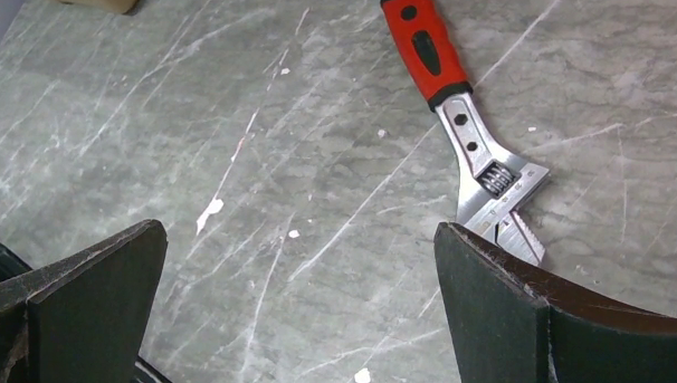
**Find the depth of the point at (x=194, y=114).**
0.432 m.

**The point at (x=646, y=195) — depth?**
0.264 m.

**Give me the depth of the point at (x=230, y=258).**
0.365 m.

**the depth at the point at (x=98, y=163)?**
0.470 m.

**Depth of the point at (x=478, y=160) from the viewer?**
0.298 m.

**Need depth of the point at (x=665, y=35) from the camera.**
0.285 m.

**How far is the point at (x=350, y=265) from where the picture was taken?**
0.322 m.

